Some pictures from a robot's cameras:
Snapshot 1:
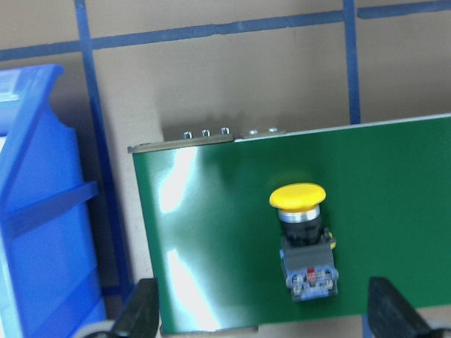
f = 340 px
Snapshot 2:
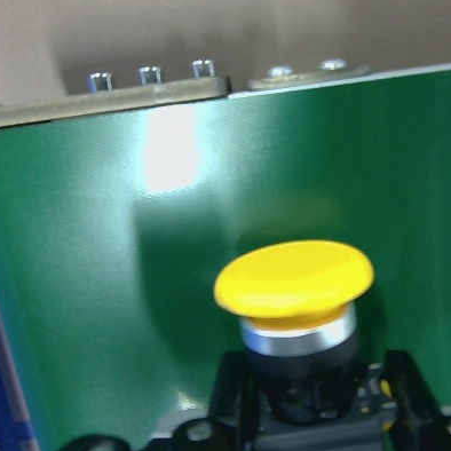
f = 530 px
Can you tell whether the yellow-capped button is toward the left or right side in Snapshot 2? right
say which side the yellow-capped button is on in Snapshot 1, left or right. right
